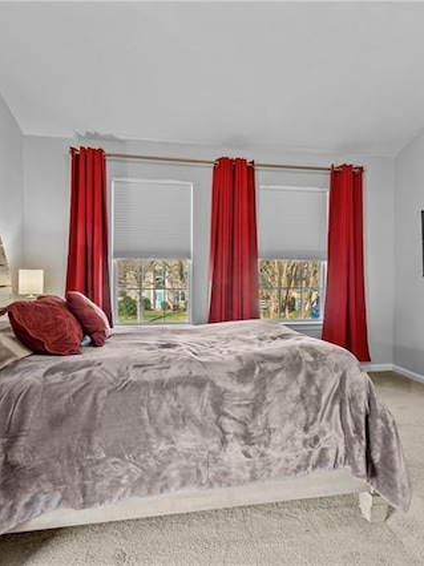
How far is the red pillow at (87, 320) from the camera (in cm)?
220.9
